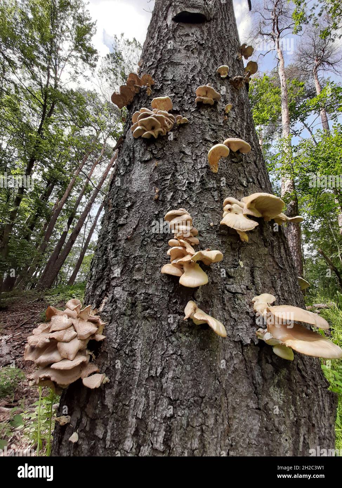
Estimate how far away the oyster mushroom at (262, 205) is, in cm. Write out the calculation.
Opposite edges: (241, 199), (282, 211)
True size ≈ 10.2 cm
Apparent size = √((282 - 241)² + (211 - 199)²) = 43 px
Focal length ≈ 260 px
Depth = focal length · true size / apparent size = 260 · 10.2 / 43 = 61.7 cm
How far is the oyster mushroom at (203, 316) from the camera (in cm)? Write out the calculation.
Opposite edges: (184, 309), (225, 328)
True size ≈ 8.5 cm
Apparent size = √((225 - 184)² + (328 - 309)²) = 45 px
Depth = focal length · true size / apparent size = 260 · 8.5 / 45 = 49.1 cm
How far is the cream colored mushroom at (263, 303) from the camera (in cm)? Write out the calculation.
Opposite edges: (254, 312), (272, 294)
True size ≈ 5.0 cm
Apparent size = √((272 - 254)² + (312 - 294)²) = 25 px
Depth = focal length · true size / apparent size = 260 · 5.0 / 25 = 52.0 cm
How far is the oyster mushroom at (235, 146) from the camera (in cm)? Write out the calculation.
Opposite edges: (223, 143), (251, 147)
True size ≈ 7.9 cm
Apparent size = √((251 - 223)² + (147 - 143)²) = 28 px
Depth = focal length · true size / apparent size = 260 · 7.9 / 28 = 73.4 cm
